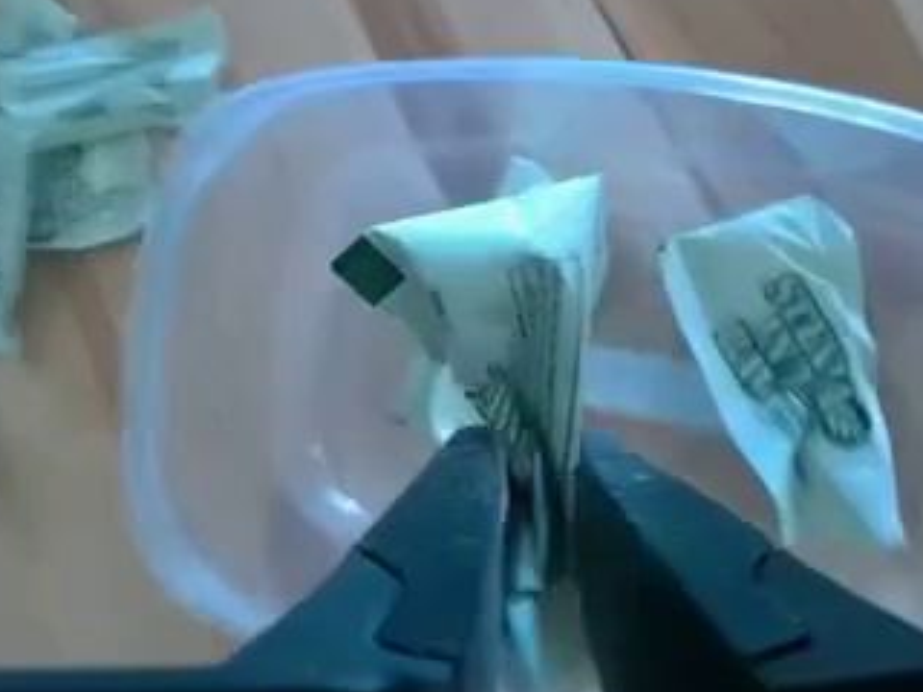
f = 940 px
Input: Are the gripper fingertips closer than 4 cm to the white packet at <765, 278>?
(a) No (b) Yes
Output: (a) No
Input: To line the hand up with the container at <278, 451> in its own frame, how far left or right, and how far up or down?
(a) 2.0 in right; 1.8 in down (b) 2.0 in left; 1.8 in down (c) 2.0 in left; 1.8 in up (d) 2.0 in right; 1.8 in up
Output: (b) 2.0 in left; 1.8 in down
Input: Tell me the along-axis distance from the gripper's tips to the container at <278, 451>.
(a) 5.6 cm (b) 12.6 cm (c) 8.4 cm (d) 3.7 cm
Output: (c) 8.4 cm
